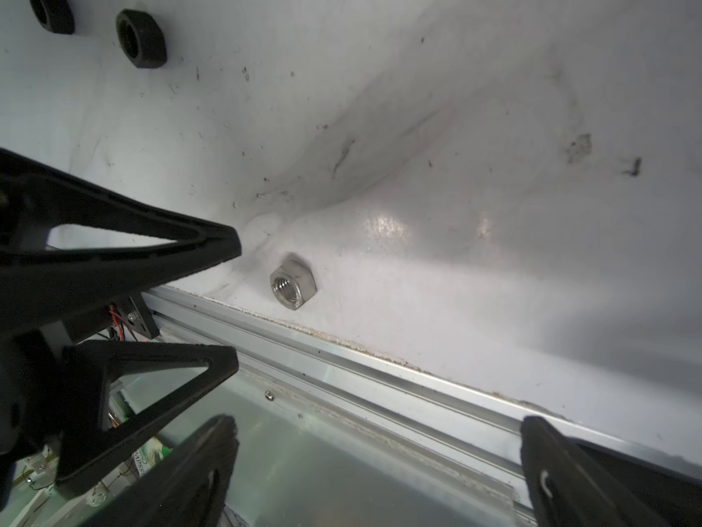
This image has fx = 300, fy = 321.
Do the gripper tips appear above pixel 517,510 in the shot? yes
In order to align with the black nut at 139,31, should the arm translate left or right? left
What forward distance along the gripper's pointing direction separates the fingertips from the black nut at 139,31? 11.4 centimetres
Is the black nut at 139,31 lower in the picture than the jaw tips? no
